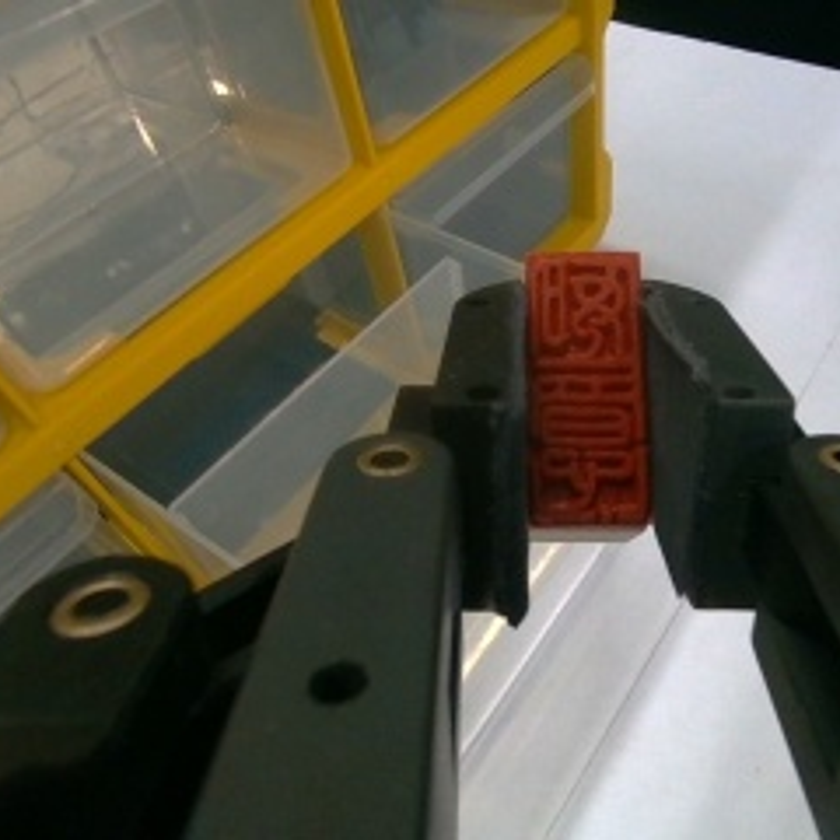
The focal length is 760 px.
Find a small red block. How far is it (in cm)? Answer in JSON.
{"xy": [586, 379], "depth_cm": 10.7}
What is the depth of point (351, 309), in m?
0.31
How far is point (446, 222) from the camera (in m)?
0.28
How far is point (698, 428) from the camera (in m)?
0.09
